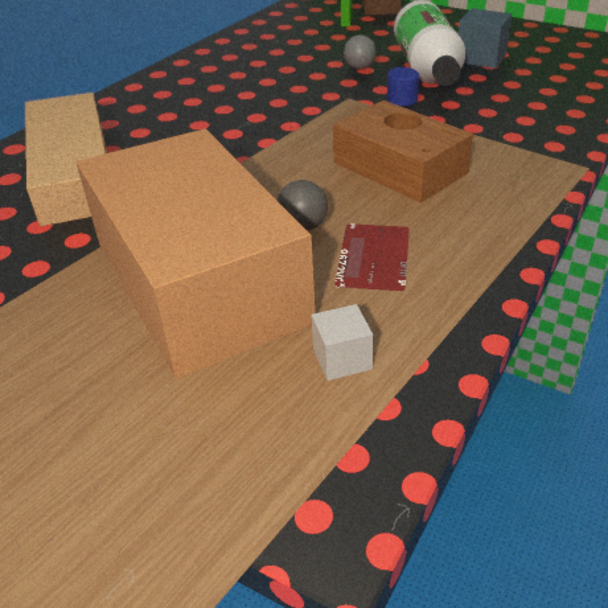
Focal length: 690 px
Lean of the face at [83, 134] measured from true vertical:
90°
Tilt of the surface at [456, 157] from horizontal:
90°
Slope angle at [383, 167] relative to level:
90°
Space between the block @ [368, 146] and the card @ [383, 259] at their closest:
1.7 inches
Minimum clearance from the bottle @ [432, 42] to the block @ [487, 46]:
0.3 inches
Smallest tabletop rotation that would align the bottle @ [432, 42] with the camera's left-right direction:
85°
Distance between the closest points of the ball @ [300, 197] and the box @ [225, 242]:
1.2 inches
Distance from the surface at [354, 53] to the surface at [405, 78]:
4.3 inches
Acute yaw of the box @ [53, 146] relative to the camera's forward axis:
15°
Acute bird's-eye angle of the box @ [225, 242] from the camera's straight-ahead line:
26°
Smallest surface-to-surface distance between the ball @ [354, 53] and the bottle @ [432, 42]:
1.2 inches
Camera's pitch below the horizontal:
40°
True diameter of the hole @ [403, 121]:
1.4 inches
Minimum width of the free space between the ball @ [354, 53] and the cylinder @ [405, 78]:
2.7 inches
